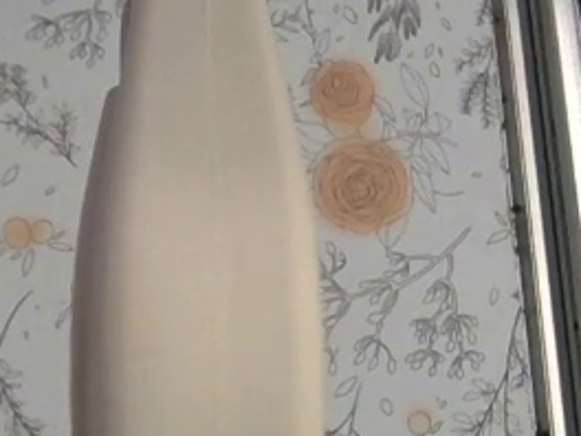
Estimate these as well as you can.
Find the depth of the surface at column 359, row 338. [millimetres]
Approximately 382 millimetres
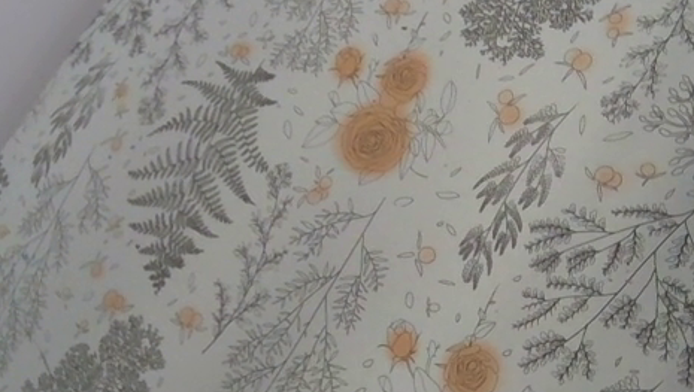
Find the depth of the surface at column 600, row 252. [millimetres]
Approximately 312 millimetres
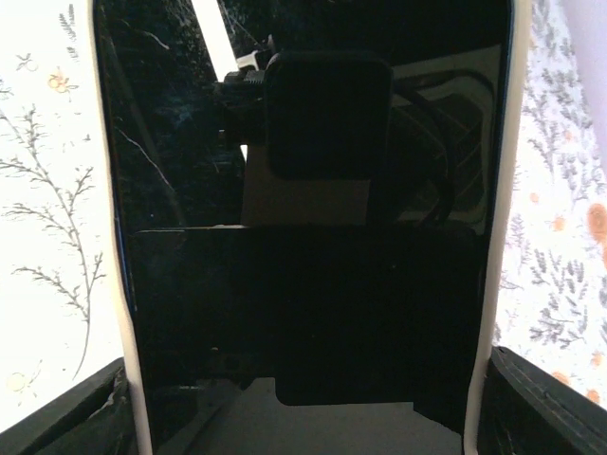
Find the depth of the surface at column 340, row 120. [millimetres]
Approximately 70 millimetres
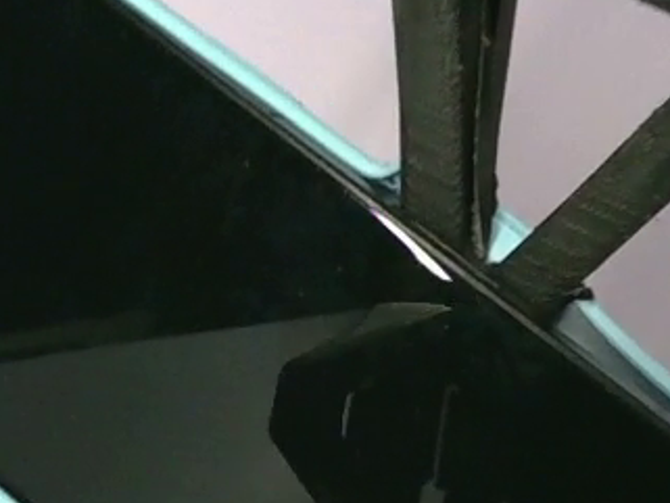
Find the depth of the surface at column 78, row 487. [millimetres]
Approximately 147 millimetres
